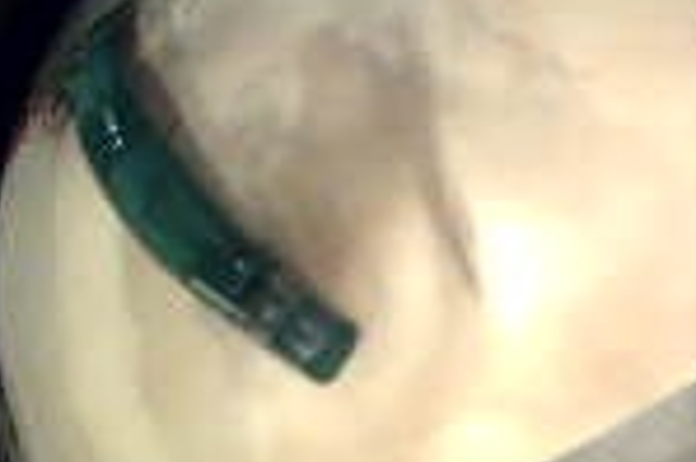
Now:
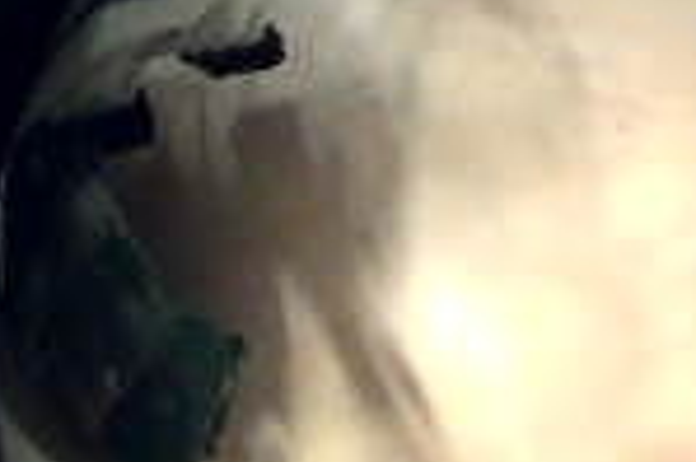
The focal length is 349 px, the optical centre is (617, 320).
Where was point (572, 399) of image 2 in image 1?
[548, 235]
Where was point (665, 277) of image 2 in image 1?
[617, 168]
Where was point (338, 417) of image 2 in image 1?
[411, 225]
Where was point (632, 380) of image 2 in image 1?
[591, 231]
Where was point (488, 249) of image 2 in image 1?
[503, 140]
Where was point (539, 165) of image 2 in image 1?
[535, 95]
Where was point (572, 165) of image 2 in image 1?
[555, 95]
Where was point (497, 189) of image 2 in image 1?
[510, 107]
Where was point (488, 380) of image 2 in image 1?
[498, 214]
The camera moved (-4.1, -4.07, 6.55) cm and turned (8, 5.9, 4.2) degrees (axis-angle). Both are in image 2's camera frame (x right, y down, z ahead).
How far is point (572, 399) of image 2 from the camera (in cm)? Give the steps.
Same point in image 1: (548, 235)
Lens distortion: small
Without the rotation = (548, 235) rotated by (-8, -5.9, -4.2) degrees = (507, 290)
Disparity in y = 290 - 399 = -109 px
Pixels from centre = 290 - 320 = -30 px
Depth = (focal length * move down - pixels from centre * move ahead) / disparity = (349 * (-4.07) - (-30) * 6.55) / (-109) = (-1420.43 - (-196.5)) / (-109) = -1223.93 / (-109) = 11.2 cm
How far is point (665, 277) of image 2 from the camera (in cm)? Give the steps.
Same point in image 1: (617, 168)
Lens distortion: too large to triangulate
Depth ≈ 12.3 cm
